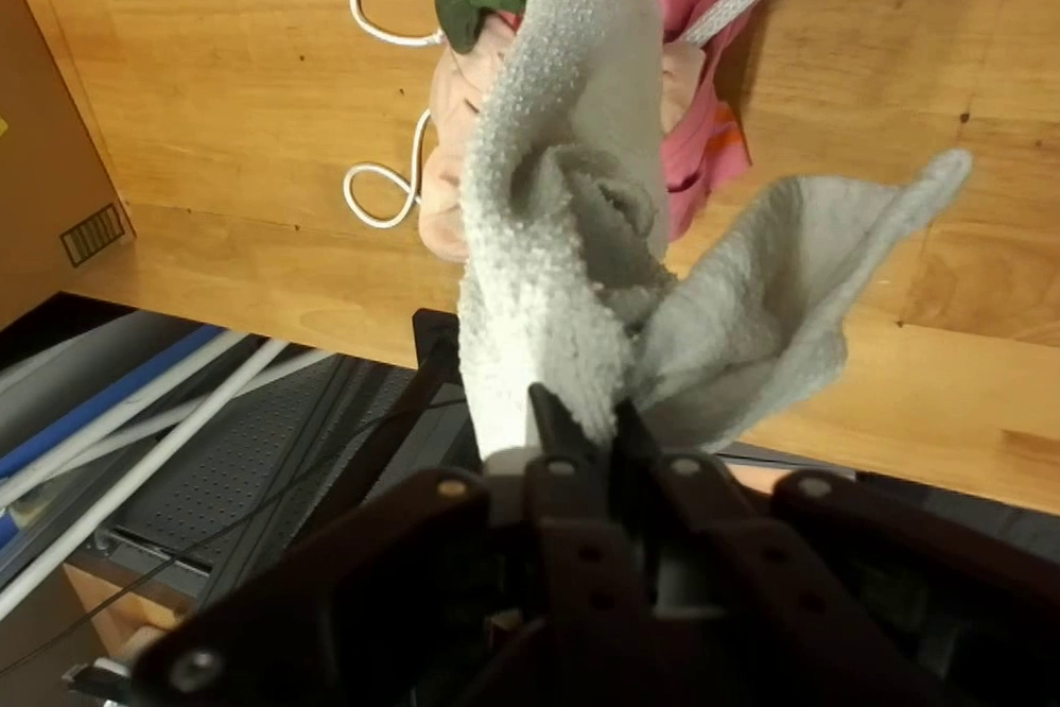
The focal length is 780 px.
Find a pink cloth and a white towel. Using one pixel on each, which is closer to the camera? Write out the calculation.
Pink cloth: at (695, 170), depth ≈ 46.8 cm
White towel: at (541, 282), depth ≈ 16.3 cm
Depths: 16.3 < 46.8
Answer: white towel
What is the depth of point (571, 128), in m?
0.19
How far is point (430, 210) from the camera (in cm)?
63.7
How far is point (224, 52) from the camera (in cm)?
67.7
